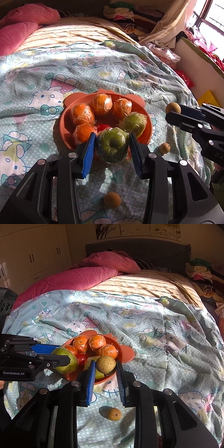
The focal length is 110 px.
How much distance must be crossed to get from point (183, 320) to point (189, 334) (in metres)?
0.071

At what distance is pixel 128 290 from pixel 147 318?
295 millimetres

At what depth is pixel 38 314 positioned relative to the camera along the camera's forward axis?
0.369 metres

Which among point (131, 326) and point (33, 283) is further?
point (33, 283)

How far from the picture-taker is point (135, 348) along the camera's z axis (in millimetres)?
215

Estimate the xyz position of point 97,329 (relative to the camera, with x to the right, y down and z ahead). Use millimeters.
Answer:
(-41, -18, 298)

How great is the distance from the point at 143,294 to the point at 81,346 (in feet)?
1.396

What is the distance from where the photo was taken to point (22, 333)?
12.45 inches

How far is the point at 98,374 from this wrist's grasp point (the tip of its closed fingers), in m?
0.048

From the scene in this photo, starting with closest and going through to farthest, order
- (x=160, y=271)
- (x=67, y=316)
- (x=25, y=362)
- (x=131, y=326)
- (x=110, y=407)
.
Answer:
(x=25, y=362)
(x=110, y=407)
(x=131, y=326)
(x=67, y=316)
(x=160, y=271)

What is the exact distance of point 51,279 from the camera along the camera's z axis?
51.0 cm

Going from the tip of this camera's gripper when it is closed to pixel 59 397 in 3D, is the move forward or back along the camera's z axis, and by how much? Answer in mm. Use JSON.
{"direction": "back", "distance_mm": 65}

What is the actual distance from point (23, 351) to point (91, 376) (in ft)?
0.475

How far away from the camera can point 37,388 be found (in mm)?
168

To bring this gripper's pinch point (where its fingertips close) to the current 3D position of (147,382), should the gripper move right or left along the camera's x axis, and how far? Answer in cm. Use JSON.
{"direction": "right", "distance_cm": 6.9}

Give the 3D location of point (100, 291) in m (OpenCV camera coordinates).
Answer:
(-0.059, -0.228, 0.510)

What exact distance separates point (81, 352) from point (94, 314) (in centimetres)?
14.0

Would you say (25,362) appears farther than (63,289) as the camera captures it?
No

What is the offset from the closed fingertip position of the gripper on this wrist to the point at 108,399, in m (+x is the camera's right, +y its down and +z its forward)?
(0.002, 0.070, 0.029)

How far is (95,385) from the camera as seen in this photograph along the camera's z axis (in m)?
0.175

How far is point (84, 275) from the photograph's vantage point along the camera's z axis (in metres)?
0.592

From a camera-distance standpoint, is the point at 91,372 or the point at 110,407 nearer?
the point at 91,372

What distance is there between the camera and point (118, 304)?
1.364ft

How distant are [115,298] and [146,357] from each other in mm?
337

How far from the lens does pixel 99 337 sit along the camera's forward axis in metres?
0.233

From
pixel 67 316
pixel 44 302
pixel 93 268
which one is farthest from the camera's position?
pixel 93 268

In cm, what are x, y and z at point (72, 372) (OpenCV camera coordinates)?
(-7.4, 6.8, 18.0)
